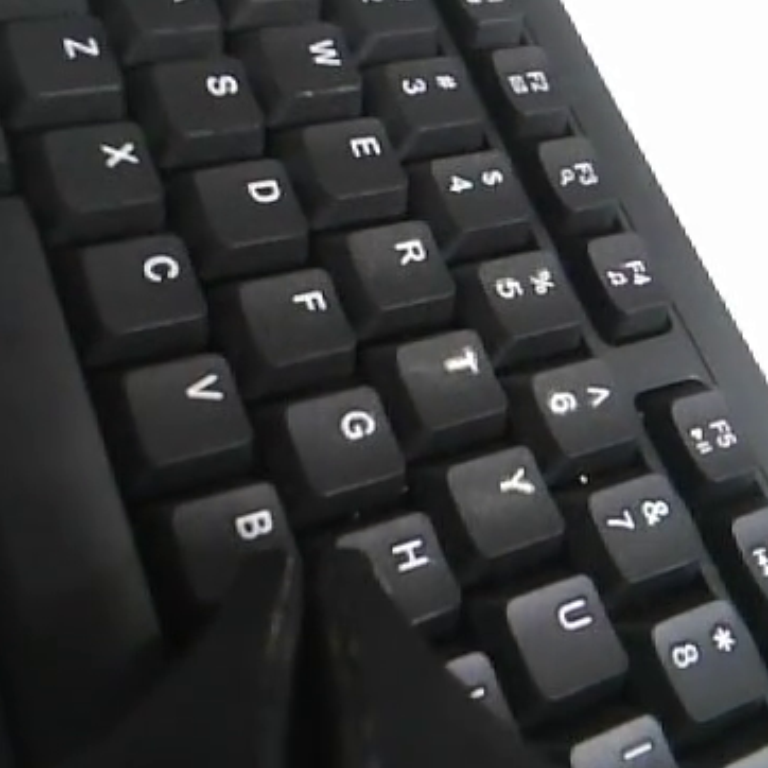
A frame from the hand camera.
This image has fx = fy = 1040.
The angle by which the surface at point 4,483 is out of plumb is 81°.
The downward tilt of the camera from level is 56°.
